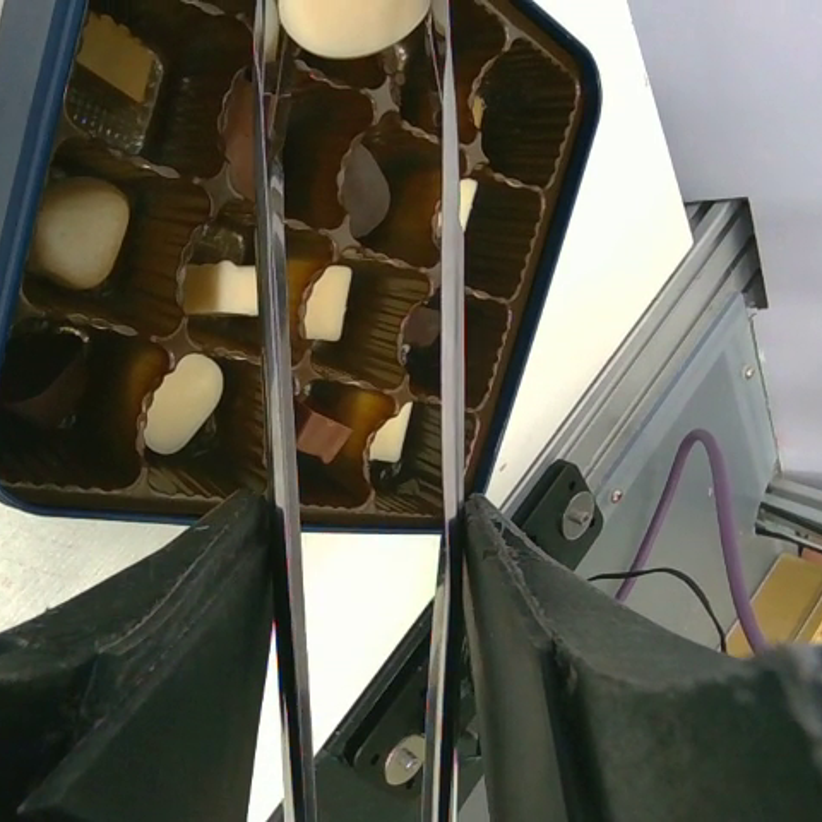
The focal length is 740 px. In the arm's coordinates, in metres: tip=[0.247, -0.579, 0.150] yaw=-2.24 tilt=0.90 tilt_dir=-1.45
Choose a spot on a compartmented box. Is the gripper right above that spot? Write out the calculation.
Compartmented box: at (91, 367)
Where the gripper would land: (150, 400)
Offset right in the image ≈ -0.014 m
Offset up in the image ≈ 0.011 m
Image right, in the arm's axes = (cos(yaw), sin(yaw)) = (cos(-2.24), sin(-2.24)) = (-0.620, -0.784)
Image up, in the arm's axes = (-sin(yaw), cos(yaw)) = (0.784, -0.620)
Move = offset right × image right + offset up × image up = -0.014 × (-0.620, -0.784) + 0.011 × (0.784, -0.620) = (0.017, 0.004) m
New position = tip + move = (0.247, -0.579) + (0.017, 0.004) = (0.264, -0.575) m
Distance to move = √(0.017² + 0.004²) = 0.017 m
Lined up (within 0.02 m)? 0.017 < 0.02, so yes
